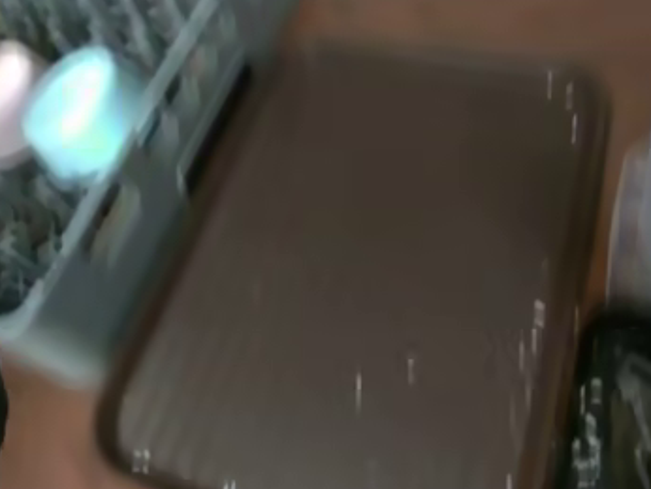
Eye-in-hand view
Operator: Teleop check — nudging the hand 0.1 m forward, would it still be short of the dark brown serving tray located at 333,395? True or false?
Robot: true
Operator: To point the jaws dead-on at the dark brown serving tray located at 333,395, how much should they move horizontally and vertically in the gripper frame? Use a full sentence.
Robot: Move the gripper 0.02 m to the right and 0.23 m down.
